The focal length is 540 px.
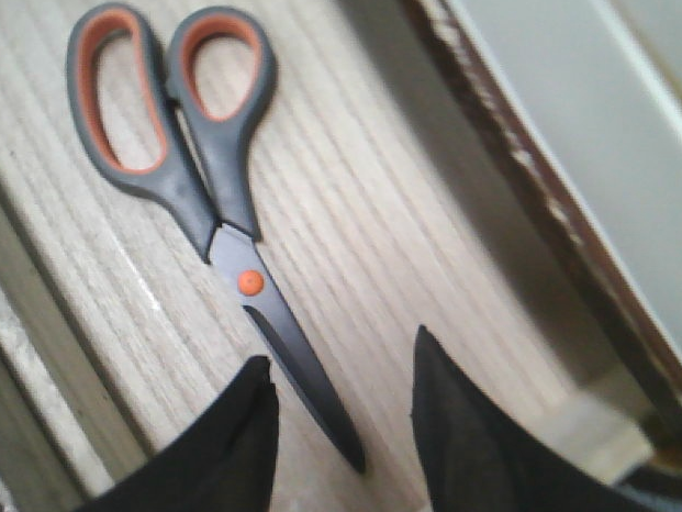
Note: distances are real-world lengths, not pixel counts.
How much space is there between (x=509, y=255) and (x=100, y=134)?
0.556ft

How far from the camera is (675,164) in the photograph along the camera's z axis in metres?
0.115

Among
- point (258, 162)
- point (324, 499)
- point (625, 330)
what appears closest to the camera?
point (625, 330)

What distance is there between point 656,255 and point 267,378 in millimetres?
96

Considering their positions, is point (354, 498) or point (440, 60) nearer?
point (440, 60)

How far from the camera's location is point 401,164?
0.228m

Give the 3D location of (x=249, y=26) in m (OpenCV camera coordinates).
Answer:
(-0.037, -0.093, 0.219)

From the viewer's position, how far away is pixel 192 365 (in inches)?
7.90

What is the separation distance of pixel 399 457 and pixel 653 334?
0.352ft

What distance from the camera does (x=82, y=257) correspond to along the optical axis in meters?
0.201

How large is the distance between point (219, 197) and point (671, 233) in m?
0.147

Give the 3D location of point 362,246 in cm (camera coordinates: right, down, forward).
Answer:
(0.9, -0.4, 21.9)

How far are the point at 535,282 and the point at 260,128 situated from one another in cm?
13.0

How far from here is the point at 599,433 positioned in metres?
0.170

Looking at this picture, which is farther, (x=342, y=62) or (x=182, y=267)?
(x=342, y=62)

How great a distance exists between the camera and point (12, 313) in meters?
0.161

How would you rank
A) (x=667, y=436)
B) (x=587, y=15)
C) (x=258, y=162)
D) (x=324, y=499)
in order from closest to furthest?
1. (x=587, y=15)
2. (x=667, y=436)
3. (x=324, y=499)
4. (x=258, y=162)

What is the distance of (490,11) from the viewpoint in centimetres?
13.3

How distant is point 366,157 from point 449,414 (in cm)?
15.5

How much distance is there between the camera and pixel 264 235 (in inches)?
8.46

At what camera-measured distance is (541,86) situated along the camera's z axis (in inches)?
5.20

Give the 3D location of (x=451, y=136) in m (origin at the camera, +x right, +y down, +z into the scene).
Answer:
(0.048, -0.051, 0.232)
